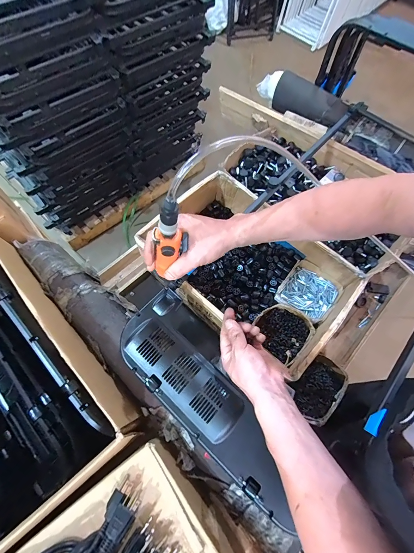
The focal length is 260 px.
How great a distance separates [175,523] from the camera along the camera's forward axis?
40.5cm

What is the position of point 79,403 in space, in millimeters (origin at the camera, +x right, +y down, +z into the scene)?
(-229, 227, 466)

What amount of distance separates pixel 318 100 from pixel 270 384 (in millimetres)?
1063

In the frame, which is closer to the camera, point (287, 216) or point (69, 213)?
point (287, 216)

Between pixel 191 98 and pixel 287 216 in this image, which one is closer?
pixel 287 216

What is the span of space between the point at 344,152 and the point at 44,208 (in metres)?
1.39

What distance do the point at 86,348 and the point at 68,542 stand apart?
0.31 m

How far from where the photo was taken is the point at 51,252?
64.8cm

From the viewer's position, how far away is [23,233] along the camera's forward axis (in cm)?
66.8

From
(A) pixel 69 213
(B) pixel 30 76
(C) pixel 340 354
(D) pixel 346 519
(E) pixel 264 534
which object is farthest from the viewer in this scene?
(A) pixel 69 213

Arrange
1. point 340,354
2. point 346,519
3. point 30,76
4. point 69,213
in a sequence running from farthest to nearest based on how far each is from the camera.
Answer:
point 69,213
point 30,76
point 340,354
point 346,519

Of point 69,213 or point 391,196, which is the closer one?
point 391,196

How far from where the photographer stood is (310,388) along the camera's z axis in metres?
0.70

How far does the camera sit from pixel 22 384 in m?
0.48

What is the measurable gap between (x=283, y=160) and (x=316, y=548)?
957mm

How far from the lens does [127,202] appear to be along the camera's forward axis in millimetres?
1628

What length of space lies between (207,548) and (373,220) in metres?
0.55

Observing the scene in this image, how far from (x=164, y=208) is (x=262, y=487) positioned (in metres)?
0.47

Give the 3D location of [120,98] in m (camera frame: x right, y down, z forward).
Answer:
(-0.392, -0.800, 1.168)

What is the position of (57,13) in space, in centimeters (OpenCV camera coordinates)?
(-47.2, -82.8, 81.8)

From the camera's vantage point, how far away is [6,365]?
1.602ft

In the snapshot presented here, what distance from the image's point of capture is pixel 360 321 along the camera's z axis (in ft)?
2.74

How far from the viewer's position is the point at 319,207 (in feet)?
1.25
